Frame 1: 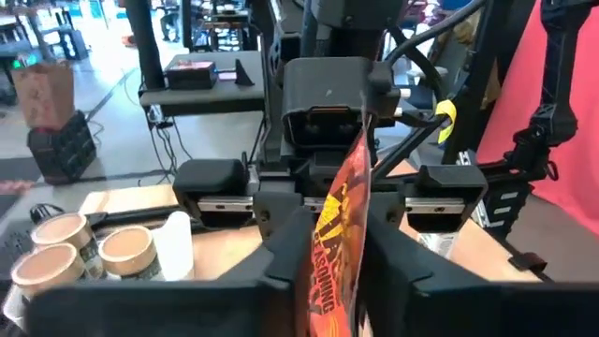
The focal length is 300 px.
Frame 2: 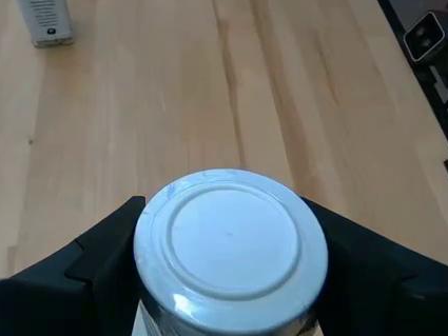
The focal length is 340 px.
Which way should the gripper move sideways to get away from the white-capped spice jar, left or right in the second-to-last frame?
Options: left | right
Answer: right
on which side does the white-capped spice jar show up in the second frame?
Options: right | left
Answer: left
